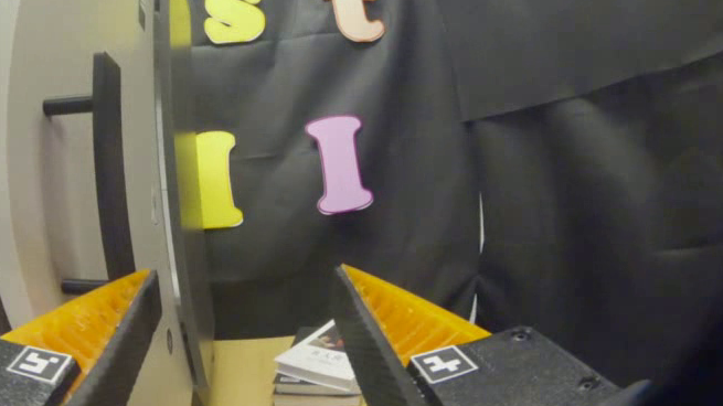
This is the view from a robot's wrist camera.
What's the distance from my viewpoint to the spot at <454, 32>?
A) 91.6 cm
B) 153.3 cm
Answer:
A
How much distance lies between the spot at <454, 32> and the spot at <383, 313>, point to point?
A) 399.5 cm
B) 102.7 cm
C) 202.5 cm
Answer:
B
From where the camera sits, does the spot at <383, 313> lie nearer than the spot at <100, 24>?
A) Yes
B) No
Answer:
A
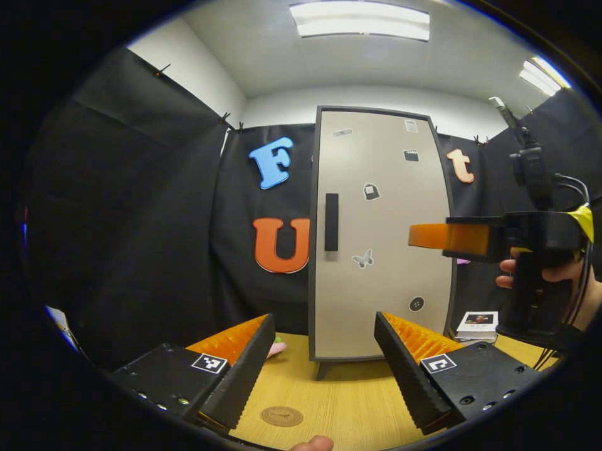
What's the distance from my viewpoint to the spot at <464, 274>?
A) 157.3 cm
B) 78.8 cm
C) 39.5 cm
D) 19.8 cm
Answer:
B
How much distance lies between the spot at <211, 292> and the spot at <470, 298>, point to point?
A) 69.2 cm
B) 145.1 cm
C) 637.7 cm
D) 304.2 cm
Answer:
B
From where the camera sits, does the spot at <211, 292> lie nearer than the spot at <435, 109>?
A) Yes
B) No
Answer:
A
